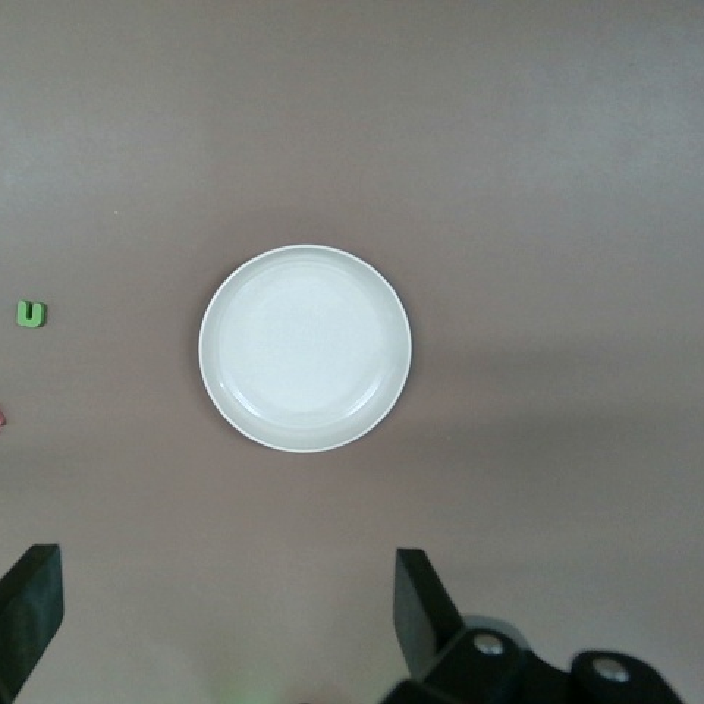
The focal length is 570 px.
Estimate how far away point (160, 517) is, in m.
0.594
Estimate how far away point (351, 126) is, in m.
0.509
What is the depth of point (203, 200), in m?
0.524
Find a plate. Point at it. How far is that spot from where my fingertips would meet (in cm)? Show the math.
Where the fingertips would meet: pixel (233, 560), depth ~ 16.4 cm
Plate: pixel (304, 338), depth ~ 54.6 cm
Forward = object depth - fingertip depth = 54.6 - 16.4 = 38.2 cm
Right of the fingertips ~ 4.3 cm
Down from the fingertips ~ -7.5 cm
Straight-line distance = sqrt(forward**2 + right**2 + down**2) = sqrt(38.2**2 + 4.3**2 + (-7.5)**2) = 39.2 cm
